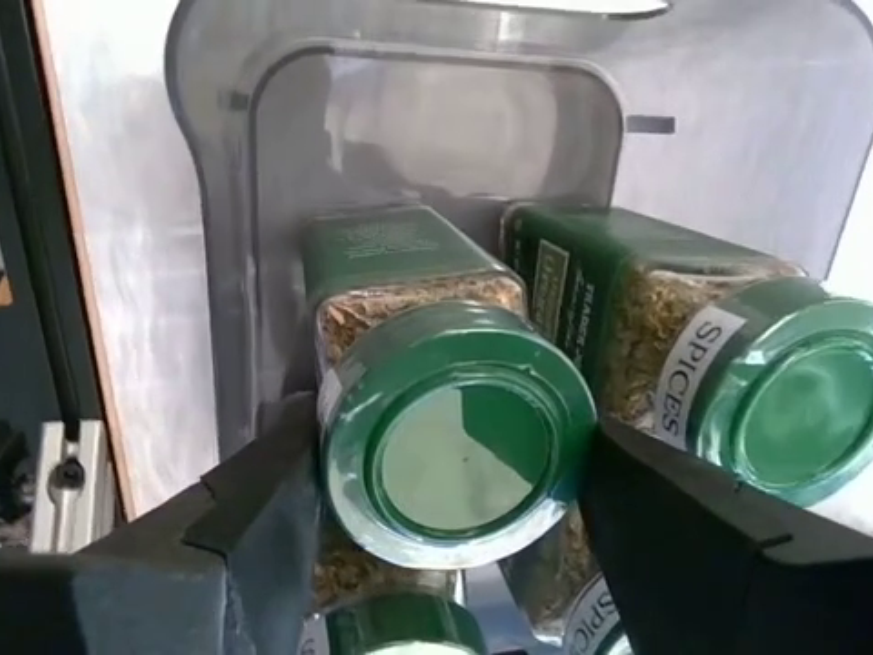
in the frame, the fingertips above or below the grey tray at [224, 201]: below
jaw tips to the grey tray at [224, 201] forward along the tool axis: 9 centimeters
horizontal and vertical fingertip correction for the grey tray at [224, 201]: left: 6 centimeters and up: 3 centimeters
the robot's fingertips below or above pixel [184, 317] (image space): below
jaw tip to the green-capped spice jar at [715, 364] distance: 5 centimeters
